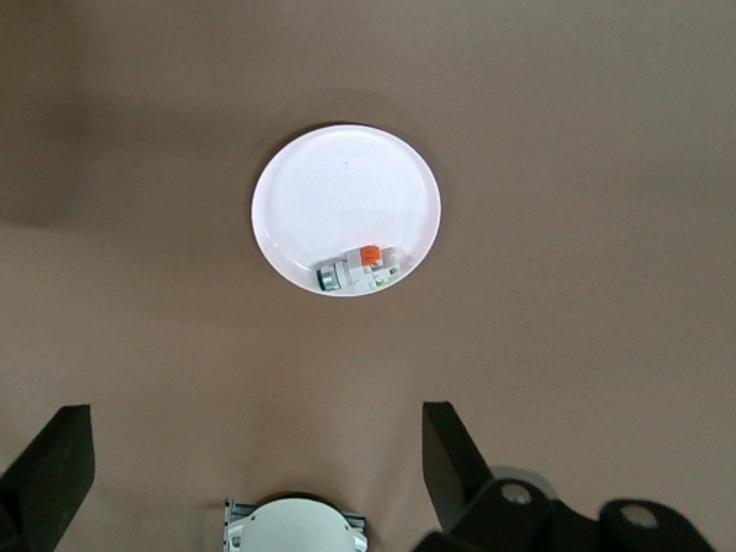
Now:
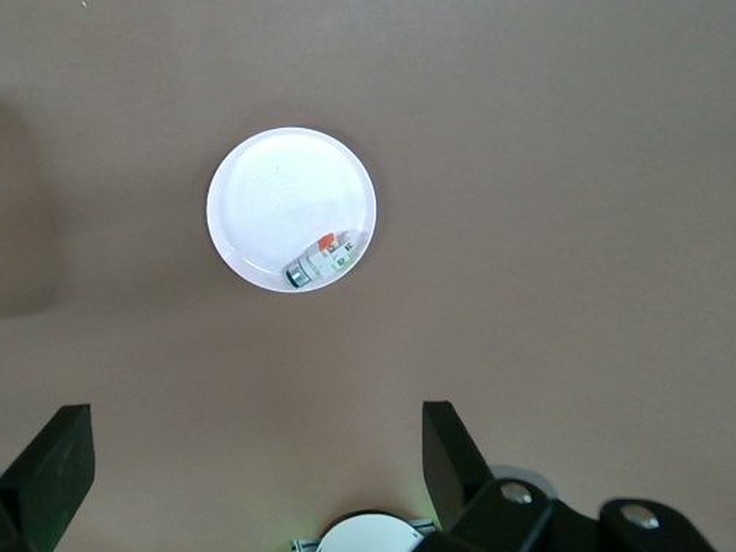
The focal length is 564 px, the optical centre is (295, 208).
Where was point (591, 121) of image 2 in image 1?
[682, 219]
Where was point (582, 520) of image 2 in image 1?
on the gripper
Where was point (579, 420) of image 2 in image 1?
[536, 475]
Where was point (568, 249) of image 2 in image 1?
[599, 329]
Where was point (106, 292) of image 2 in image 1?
[117, 230]
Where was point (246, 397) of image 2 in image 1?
[229, 369]
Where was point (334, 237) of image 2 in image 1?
[379, 252]
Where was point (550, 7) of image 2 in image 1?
[702, 92]
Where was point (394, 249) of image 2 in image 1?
[432, 278]
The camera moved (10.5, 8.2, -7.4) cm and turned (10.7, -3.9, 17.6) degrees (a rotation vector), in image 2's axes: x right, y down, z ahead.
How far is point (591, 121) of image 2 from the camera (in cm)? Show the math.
Same point in image 1: (682, 219)
Lens distortion: small
Corrected for the turn = (682, 219) rotated by (-10.7, 3.9, -17.6) degrees = (742, 196)
Disparity in x = 742 - 591 = 151 px
Pixels from centre = 742 - 295 = 447 px
Depth = (focal length × move right - pixels from centre × move ahead) / disparity = (564 × 10.5 - 447 × (-7.4)) / 151 = (5922 - (-3307.8)) / 151 = 9229.8 / 151 = 61.1 cm
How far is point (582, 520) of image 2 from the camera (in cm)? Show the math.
Same point in image 1: it moves with the camera, so can't triangulate
Estimated depth ≈ 10.3 cm
